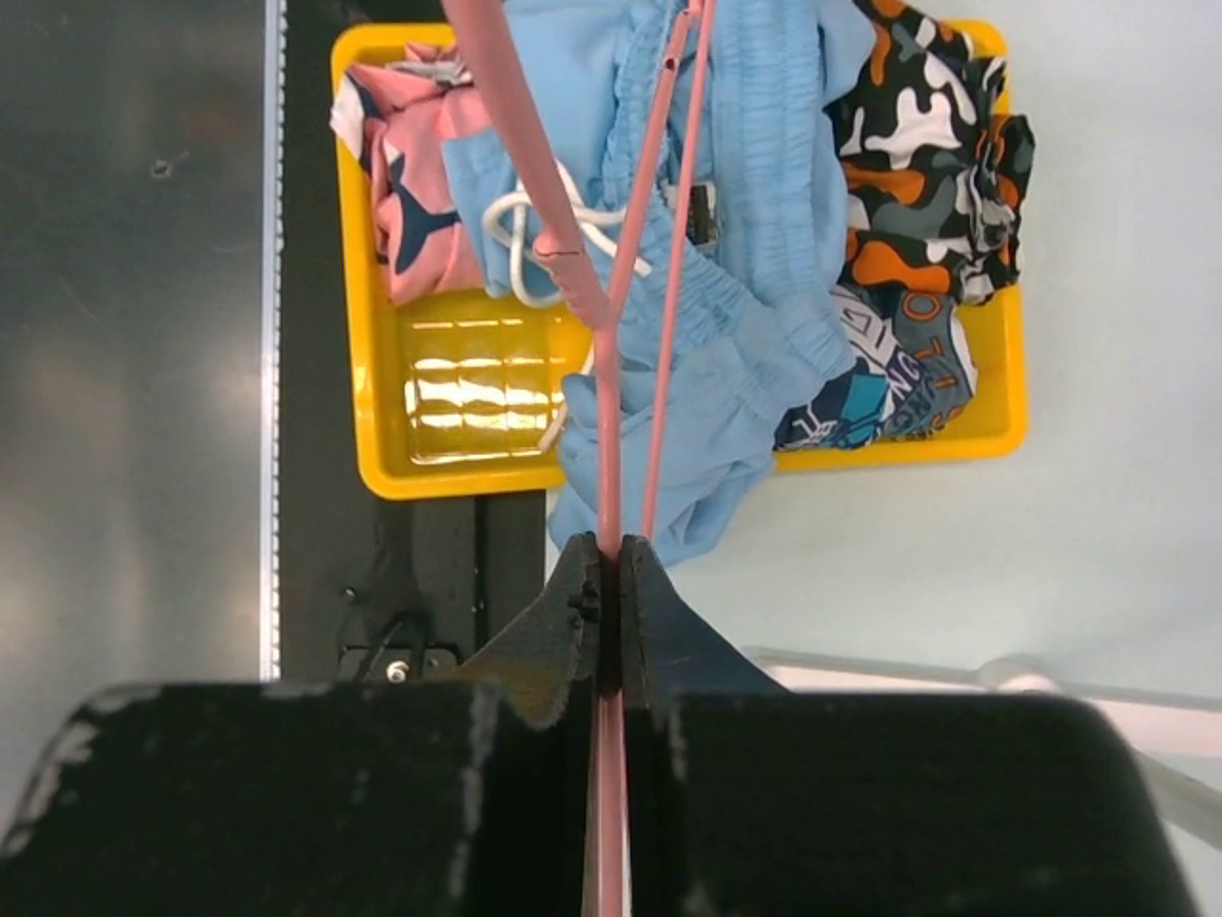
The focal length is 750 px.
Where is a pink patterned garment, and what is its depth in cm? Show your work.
Pixel: (401, 109)
Edges: (390, 65), (466, 287)
Apparent span = sqrt((466 - 390)^2 + (287 - 65)^2) = 235 px
Real span ≈ 11.6 cm
Depth = focal length * real span / apparent span = 750 * 11.6 / 235 = 37.0 cm
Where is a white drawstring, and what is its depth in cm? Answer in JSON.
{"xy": [503, 209], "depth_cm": 36.6}
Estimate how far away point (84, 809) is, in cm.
3.1
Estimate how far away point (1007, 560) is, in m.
0.491
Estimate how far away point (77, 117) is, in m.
0.433
